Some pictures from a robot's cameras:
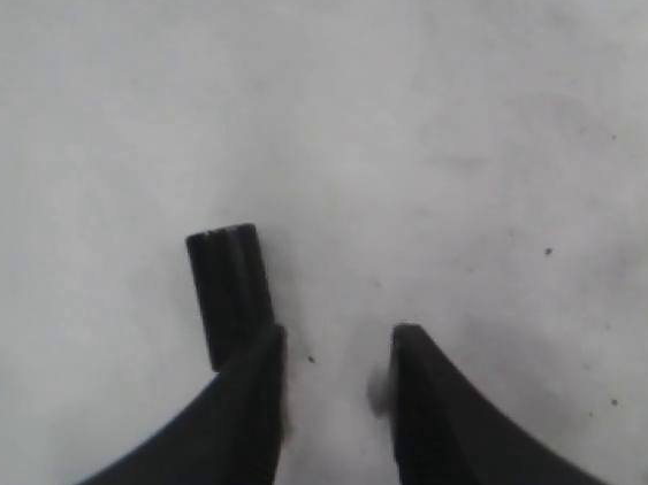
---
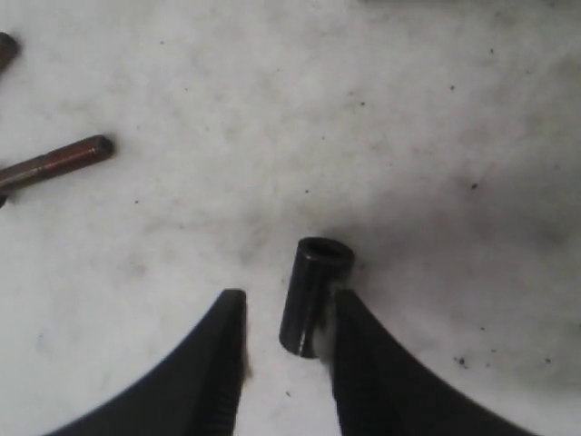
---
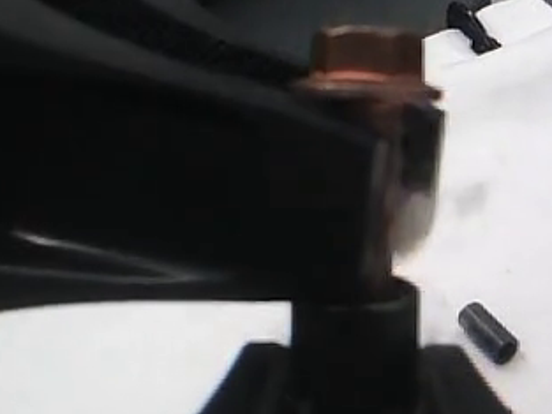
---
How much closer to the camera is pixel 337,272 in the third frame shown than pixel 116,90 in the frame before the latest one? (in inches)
2.2 inches
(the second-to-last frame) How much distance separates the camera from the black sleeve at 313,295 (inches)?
5.2 inches
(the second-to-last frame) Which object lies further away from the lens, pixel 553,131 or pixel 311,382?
pixel 311,382
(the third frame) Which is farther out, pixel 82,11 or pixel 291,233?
pixel 82,11
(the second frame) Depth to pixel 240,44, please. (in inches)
5.5 inches
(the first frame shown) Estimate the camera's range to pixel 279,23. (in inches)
5.9 inches
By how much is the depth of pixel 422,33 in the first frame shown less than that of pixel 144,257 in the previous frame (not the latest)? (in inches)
1.0 inches
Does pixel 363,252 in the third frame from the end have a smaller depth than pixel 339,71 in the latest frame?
nope
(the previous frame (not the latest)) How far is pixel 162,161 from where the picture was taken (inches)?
6.3 inches
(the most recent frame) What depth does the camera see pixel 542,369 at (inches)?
18.0 inches
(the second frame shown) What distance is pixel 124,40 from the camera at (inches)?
6.1 inches
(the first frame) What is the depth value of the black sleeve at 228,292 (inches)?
5.5 inches
